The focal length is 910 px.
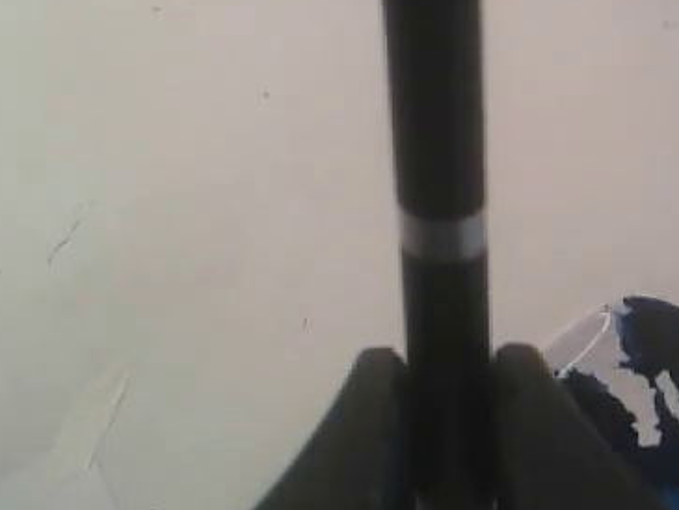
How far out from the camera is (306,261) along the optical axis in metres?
0.457

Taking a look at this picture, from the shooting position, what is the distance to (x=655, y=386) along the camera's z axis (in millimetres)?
355

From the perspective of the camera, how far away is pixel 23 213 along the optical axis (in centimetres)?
53.1

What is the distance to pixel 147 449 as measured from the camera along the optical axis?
1.345 feet

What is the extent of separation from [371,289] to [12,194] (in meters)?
0.232

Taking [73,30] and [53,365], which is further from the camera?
[73,30]

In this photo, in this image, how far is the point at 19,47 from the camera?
25.43 inches

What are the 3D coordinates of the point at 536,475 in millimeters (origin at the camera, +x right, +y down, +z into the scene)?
(18, 20, 86)

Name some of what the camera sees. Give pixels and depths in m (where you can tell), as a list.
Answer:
- dish (611, 328): 0.374 m
- black handle (430, 47): 0.087 m
- silver band (443, 235)

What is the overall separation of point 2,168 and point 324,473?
51.5 cm

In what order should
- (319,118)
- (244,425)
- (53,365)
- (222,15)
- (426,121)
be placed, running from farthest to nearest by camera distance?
(222,15), (319,118), (53,365), (244,425), (426,121)

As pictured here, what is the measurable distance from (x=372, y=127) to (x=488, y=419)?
0.410 m

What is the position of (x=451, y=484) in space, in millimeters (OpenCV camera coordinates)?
(14, 28, 114)

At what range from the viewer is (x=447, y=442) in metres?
0.111

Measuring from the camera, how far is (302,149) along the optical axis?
51.1 cm

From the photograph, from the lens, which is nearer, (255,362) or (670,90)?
(255,362)

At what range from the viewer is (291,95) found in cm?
54.3

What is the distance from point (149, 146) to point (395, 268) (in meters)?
0.185
